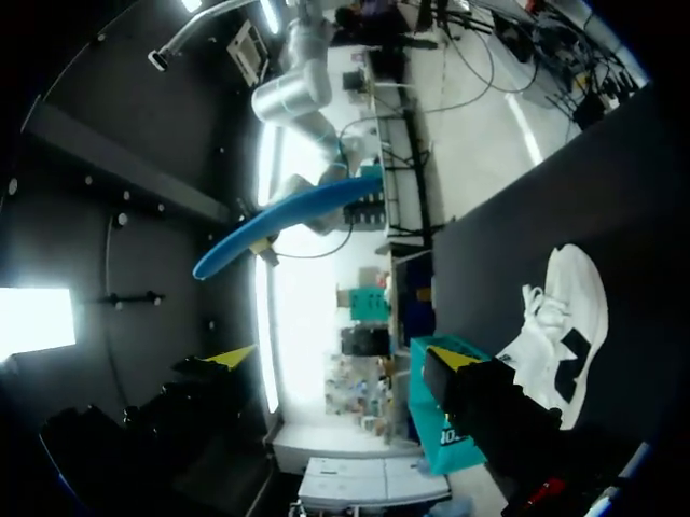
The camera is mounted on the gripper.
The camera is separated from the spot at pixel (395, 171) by 11 ft.
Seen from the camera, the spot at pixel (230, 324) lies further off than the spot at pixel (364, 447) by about 2 ft.
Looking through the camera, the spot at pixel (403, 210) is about 11 ft away.
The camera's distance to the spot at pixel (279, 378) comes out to 11 ft.
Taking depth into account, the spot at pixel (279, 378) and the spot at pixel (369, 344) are 6 ft apart.
